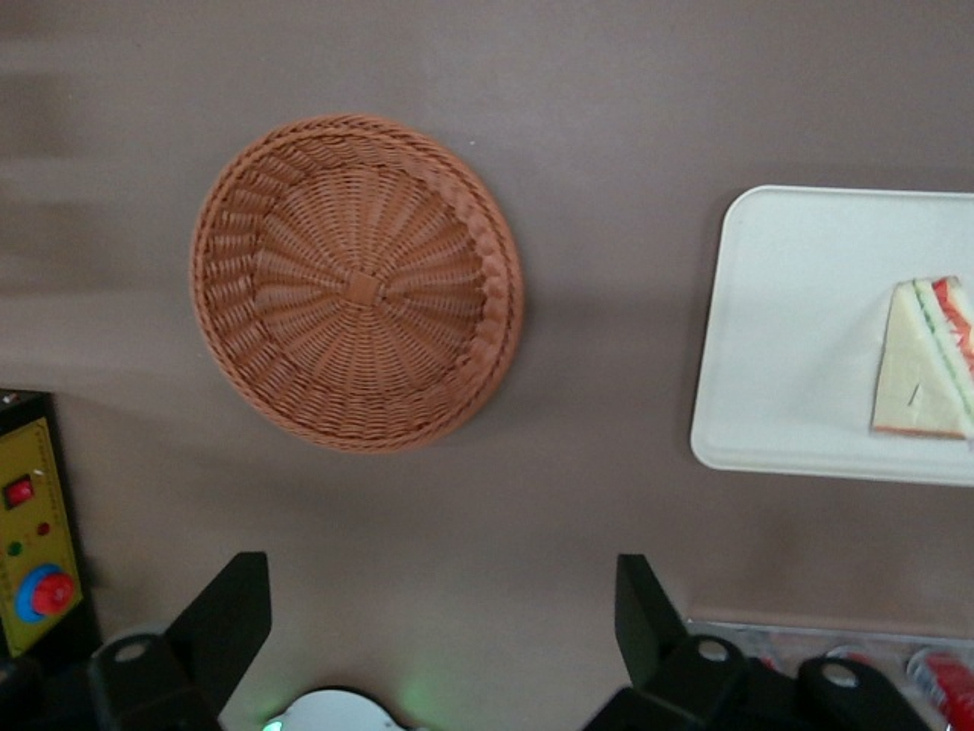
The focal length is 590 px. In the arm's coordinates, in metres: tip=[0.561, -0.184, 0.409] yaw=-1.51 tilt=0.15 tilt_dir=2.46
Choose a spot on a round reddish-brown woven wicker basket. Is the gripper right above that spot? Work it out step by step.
Round reddish-brown woven wicker basket: pixel (358, 284)
Spot straight below the gripper: (515, 322)
Offset right in the picture ≈ -0.148 m
Offset up in the picture ≈ 0.027 m
Picture right, in the arm's axes = (cos(yaw), sin(yaw)) = (cos(-1.51), sin(-1.51)) = (0.061, -0.998)
Picture up, in the arm's axes = (-sin(yaw), cos(yaw)) = (0.998, 0.061)
Move = offset right × picture right + offset up × picture up = -0.148 × (0.061, -0.998) + 0.027 × (0.998, 0.061) = (0.018, 0.149) m
New position = tip + move = (0.561, -0.184) + (0.018, 0.149) = (0.579, -0.035) m
Length of the move = √(0.018² + 0.149²) = 0.150 m
Lined up (within 0.02 m)? 0.150 ≥ 0.02, so no
